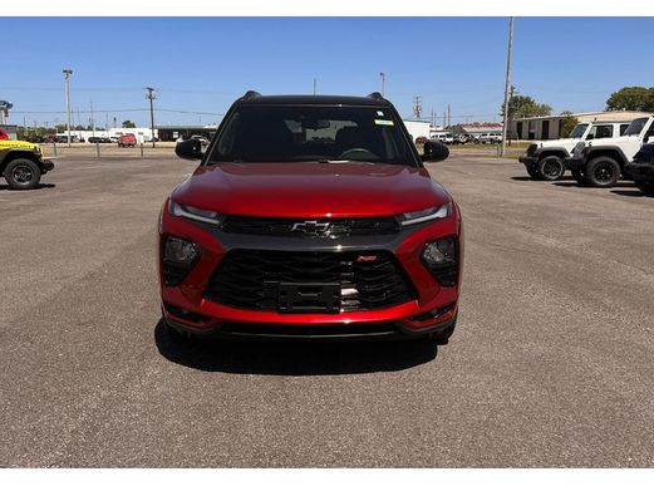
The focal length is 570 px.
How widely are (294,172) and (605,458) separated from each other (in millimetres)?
2321

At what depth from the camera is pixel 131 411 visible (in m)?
2.90

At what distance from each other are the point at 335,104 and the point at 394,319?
7.55ft

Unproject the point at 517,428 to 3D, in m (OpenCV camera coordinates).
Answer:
(0.93, 0.89, 2.77)

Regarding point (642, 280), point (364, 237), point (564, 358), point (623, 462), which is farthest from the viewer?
point (642, 280)

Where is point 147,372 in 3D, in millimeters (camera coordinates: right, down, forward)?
(-1066, 752, 3367)

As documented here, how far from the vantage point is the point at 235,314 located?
9.90 ft

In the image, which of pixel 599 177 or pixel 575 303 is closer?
pixel 575 303

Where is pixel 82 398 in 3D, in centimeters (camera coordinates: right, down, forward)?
(-131, 82, 303)

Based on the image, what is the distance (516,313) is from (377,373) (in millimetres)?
1779

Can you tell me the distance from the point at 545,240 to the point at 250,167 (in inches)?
212

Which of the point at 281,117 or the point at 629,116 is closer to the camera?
the point at 281,117

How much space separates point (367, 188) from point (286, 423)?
54.5 inches

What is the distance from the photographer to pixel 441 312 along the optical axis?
127 inches

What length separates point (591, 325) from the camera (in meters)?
4.32

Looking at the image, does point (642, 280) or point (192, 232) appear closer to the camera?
point (192, 232)

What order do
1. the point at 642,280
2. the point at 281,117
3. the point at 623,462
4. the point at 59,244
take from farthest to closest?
the point at 59,244 → the point at 642,280 → the point at 281,117 → the point at 623,462

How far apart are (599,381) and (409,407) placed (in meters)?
1.20

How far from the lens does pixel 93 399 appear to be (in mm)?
3022

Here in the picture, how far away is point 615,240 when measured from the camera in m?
7.93

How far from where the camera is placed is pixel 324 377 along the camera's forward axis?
3307 millimetres

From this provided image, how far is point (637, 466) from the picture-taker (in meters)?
2.46

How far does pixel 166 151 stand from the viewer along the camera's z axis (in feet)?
200
